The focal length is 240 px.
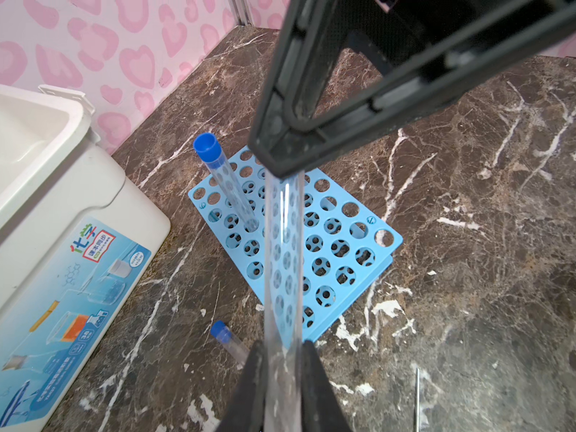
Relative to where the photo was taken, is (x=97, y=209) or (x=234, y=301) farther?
(x=234, y=301)

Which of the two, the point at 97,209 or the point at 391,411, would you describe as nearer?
the point at 391,411

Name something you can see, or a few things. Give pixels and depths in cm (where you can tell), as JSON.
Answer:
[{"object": "blue perforated rack", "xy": [338, 224], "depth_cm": 23.6}, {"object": "clear blue-capped tube", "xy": [282, 262]}, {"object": "thin metal rod", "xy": [417, 396], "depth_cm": 20.8}]

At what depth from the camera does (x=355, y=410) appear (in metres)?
0.213

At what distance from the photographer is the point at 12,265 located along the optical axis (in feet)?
0.599

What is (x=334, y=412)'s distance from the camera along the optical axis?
62mm

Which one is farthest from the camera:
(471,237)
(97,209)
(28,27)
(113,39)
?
(113,39)

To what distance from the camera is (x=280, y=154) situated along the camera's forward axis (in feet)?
0.221

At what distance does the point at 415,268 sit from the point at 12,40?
59.8 centimetres

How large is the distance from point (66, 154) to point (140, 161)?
25.8cm

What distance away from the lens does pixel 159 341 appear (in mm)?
273

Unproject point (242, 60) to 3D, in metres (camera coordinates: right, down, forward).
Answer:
(-0.096, -0.305, 0.504)

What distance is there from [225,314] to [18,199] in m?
0.197

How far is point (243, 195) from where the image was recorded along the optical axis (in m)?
0.208

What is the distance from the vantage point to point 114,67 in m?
0.440

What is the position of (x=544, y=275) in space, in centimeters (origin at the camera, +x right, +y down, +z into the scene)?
(23.7, 5.2, 23.0)

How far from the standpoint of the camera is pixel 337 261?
215mm

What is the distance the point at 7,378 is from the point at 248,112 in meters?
0.411
